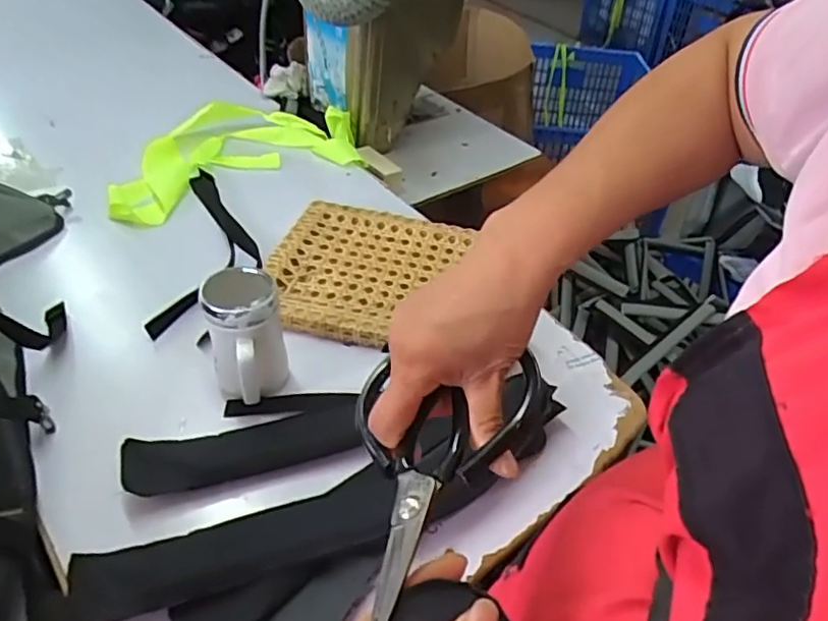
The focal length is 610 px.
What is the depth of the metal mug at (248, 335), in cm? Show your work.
Edge pixels: (226, 267), (257, 403)
Actual size: about 14.6 cm
Size in pixels = sqrt((257 - 226)^2 + (403 - 267)^2) = 139 px
Depth = focal length * actual size / size in pixels = 610 * 14.6 / 139 = 64.1 cm
